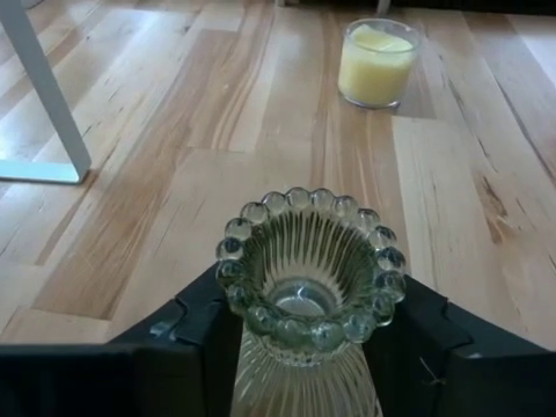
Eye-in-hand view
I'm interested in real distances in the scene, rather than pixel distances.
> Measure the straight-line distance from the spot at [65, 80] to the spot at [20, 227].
around 0.151 m
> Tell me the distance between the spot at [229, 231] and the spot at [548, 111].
around 0.295 m
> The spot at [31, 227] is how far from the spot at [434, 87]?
around 0.292 m
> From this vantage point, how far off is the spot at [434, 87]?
around 0.296 m
